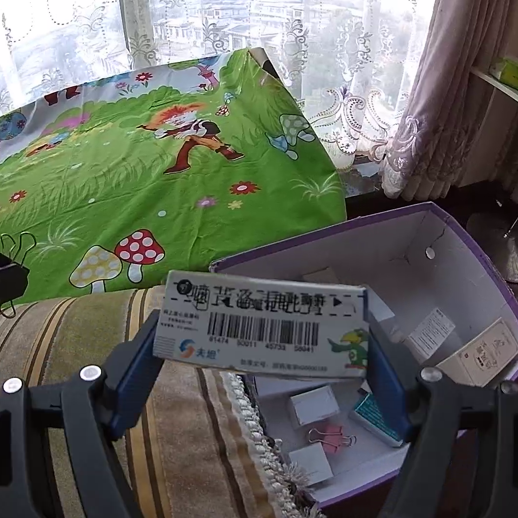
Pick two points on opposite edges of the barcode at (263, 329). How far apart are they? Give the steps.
True size ≈ 3.6 cm
Endpoints: (208, 324), (318, 334)
Apparent size = √((318 − 208)² + (334 − 324)²) = 110 px
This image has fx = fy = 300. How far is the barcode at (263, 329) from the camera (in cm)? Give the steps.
Distance = focal length × true size / apparent size = 300 × 3.6 / 110 = 9.8 cm
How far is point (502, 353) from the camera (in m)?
0.228
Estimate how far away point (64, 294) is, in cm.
26.6
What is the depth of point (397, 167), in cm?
107.4
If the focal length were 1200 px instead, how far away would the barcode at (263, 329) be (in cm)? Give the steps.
Distance = focal length × true size / apparent size = 1200 × 3.6 / 110 = 39.3 cm
